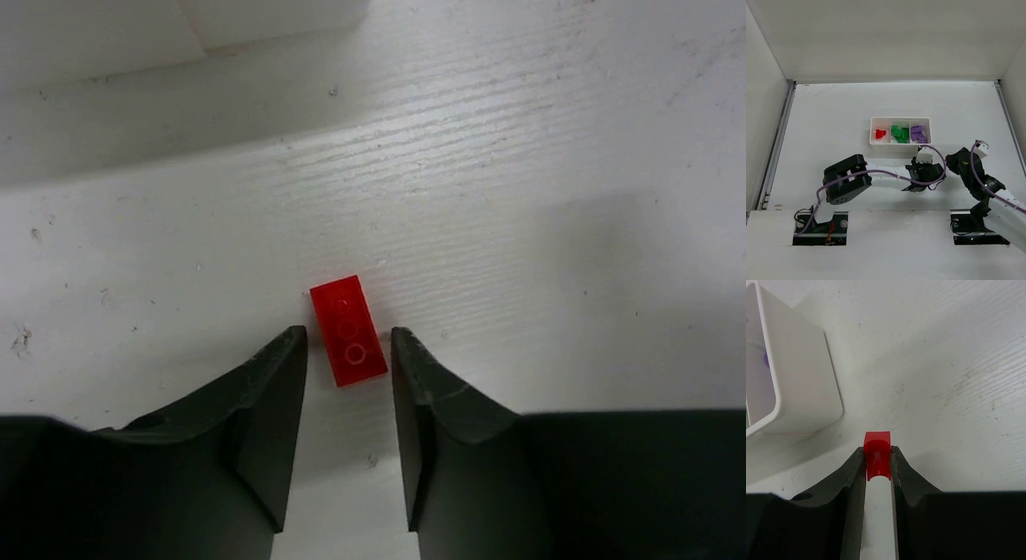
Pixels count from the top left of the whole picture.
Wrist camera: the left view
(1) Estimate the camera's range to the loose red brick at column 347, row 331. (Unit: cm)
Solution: ~15.2 cm.
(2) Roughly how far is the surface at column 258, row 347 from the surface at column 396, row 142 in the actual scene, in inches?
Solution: ~3.2 in.
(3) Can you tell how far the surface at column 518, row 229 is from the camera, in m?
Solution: ~0.159 m.
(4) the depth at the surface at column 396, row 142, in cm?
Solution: ~15.4 cm.
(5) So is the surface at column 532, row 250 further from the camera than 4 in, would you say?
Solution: Yes.
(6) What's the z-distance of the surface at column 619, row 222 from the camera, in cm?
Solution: ~16.3 cm.
